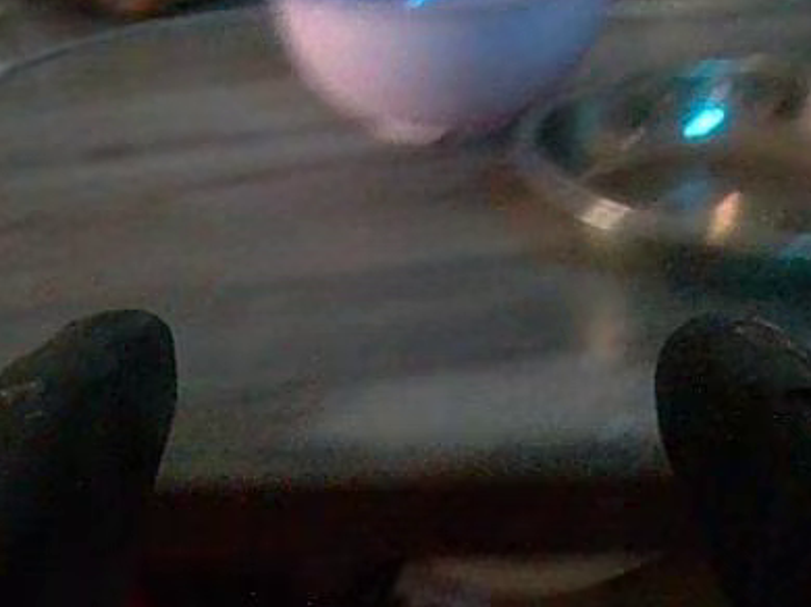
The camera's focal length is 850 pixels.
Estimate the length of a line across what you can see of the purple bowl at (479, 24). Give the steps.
Actual span ≈ 12.8 cm
Edge pixels: (291, 59), (610, 1)
Span in pixels = √((610 - 291)² + (59 - 1)²) = 324 px
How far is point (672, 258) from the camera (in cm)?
25.2
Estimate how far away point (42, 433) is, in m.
0.069
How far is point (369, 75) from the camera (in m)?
0.324
